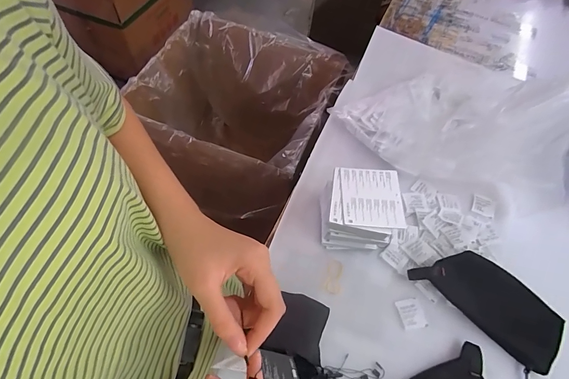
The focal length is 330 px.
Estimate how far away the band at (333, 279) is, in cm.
53.6
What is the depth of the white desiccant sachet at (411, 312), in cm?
50.8
